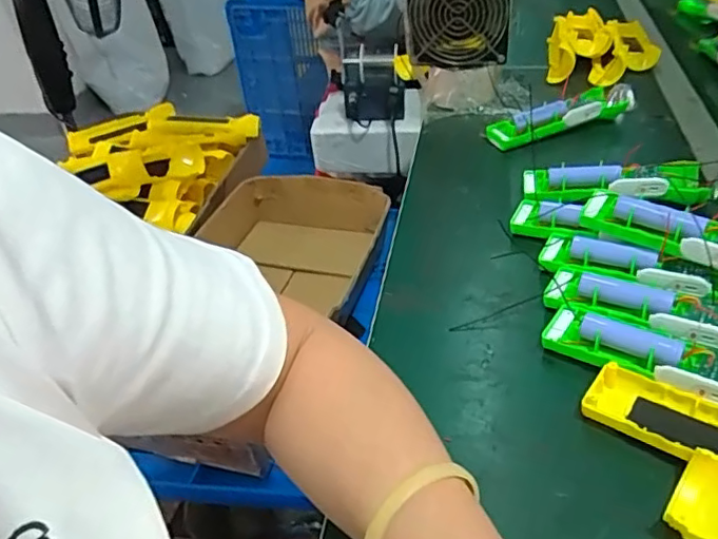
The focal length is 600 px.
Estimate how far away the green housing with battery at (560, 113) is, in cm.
68.3
